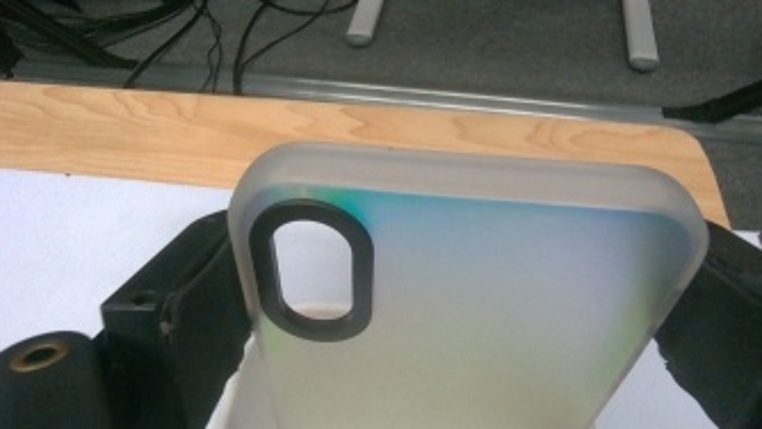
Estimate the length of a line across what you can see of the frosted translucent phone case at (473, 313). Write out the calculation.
True size ≈ 6.5 cm
Endpoints: (252, 313), (665, 313)
Size in the image = 665 - 252 = 413 px
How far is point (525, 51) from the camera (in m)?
1.35
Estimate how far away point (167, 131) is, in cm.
35.3
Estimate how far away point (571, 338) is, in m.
0.08
